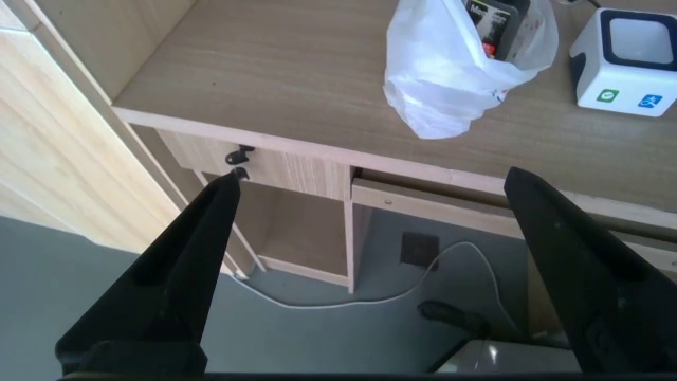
(1) How far away from the viewer does the bag at (444, 73) sit, in millimetres? Leave out the unit.
Solution: 319
(2) Please compute the straight-line distance between the spot at pixel (257, 114) and the bag at (444, 73). Report lengths in millimetres. Leave out the unit.
Solution: 219
(3) How far away does the spot at pixel (194, 41) sit from the point where this was shot, in millimetres? Leave out the unit.
Solution: 495
(4) Distance, the spot at pixel (334, 51) to the spot at pixel (357, 17), in millimetres? Leave out the unit.
Solution: 90
(5) If I drew a straight line from the spot at pixel (135, 140) to the spot at pixel (91, 266), how long would it be, in millimetres? Leave out the unit.
Solution: 799
